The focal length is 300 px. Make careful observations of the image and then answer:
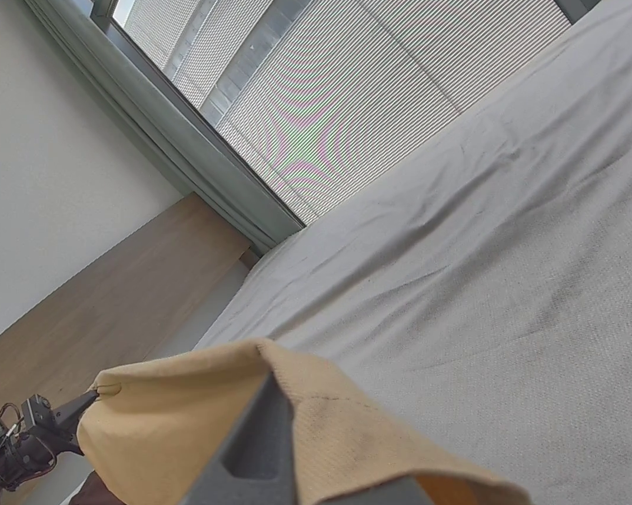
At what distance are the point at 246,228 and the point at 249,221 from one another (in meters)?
0.044

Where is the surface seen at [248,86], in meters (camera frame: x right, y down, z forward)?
(-0.282, -0.688, 1.139)

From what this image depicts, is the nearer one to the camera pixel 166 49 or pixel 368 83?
pixel 368 83

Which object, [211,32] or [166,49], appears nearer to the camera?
[211,32]

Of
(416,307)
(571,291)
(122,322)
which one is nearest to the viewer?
(571,291)

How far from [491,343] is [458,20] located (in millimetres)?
1010

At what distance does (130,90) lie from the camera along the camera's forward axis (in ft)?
3.698

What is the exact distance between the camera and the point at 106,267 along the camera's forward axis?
0.996 metres

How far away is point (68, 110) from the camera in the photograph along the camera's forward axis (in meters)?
1.144

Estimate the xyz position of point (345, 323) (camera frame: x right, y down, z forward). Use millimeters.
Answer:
(43, 103, 447)

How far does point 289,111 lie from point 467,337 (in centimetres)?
111.8

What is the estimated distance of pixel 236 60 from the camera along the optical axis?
108.6 cm

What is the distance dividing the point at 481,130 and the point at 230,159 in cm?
102.8

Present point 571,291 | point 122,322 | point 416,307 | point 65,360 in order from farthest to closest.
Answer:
point 122,322 > point 65,360 > point 416,307 > point 571,291

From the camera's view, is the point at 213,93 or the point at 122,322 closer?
the point at 122,322

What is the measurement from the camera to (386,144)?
108.5cm

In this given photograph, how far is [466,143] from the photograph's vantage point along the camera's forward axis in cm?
59.9

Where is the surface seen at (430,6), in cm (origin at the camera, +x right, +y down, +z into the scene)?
(38.6, -77.6, 75.6)

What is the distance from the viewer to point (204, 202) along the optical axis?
4.651ft

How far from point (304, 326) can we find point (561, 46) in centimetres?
86.0

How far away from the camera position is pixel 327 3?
2.780 ft

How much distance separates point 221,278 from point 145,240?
0.358 meters

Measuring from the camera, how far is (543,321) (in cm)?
20.7
